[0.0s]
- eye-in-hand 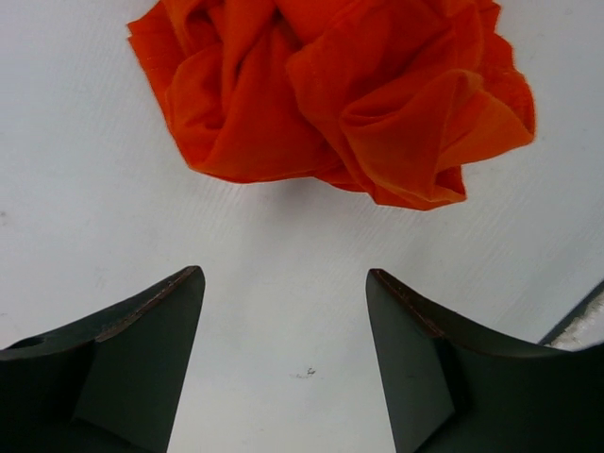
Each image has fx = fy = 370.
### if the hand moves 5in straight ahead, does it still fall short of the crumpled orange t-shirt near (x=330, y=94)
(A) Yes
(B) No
B

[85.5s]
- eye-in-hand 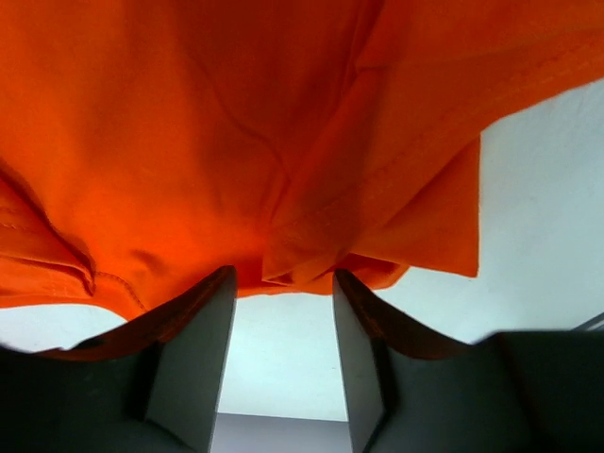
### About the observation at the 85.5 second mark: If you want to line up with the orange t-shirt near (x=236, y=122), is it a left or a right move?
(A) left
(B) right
A

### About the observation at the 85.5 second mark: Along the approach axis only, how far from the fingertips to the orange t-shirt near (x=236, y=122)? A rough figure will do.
1in.

